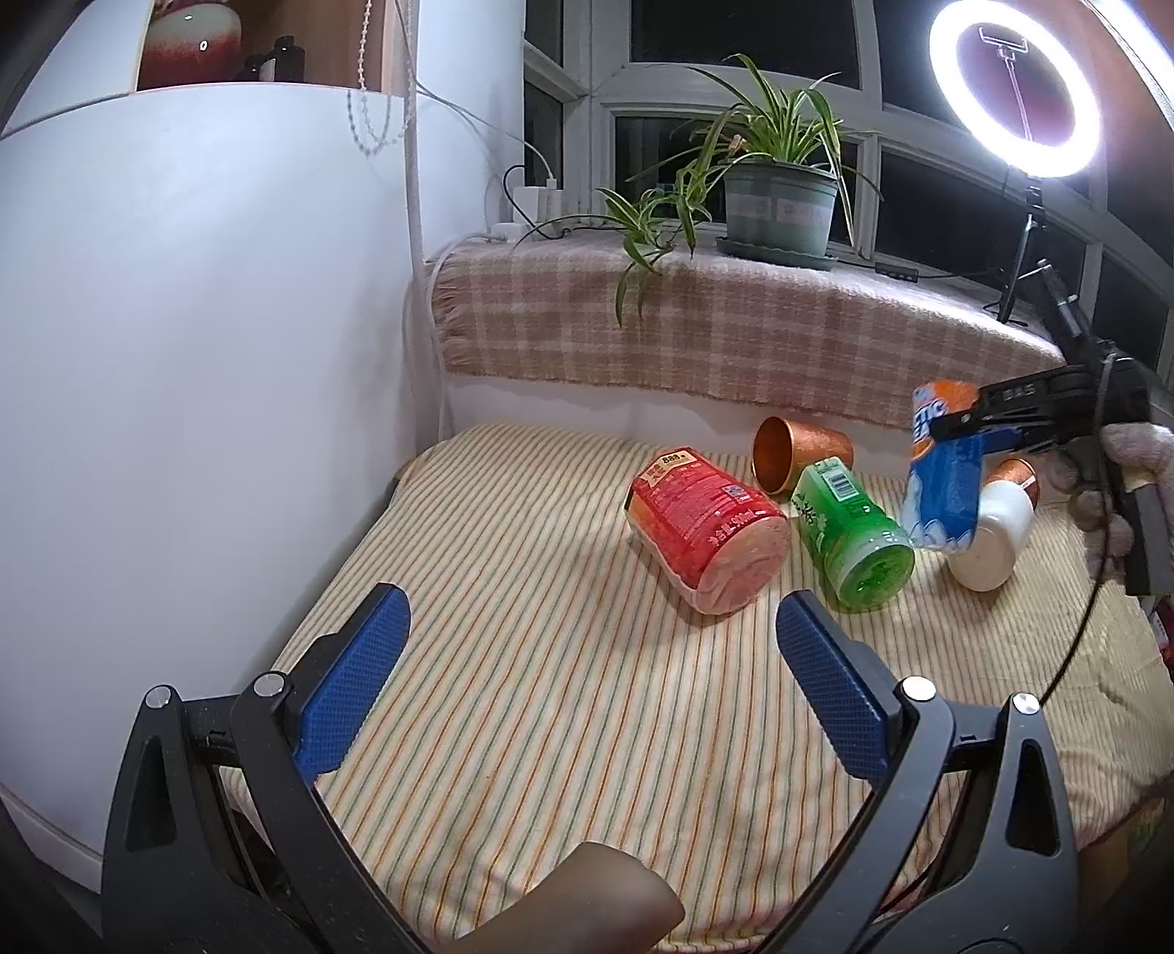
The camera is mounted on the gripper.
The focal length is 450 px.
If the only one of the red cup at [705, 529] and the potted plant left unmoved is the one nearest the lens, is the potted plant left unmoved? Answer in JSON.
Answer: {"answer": "no"}
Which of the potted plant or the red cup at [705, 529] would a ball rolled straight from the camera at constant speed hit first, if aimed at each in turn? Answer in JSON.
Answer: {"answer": "the red cup"}
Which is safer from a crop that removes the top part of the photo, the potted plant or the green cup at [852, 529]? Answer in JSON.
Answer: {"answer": "the green cup"}
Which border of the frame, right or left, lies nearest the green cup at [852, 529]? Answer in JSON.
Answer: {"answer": "right"}
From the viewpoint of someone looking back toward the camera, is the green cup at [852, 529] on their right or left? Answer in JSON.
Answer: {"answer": "left"}
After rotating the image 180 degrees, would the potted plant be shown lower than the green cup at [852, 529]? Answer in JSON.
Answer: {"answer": "yes"}
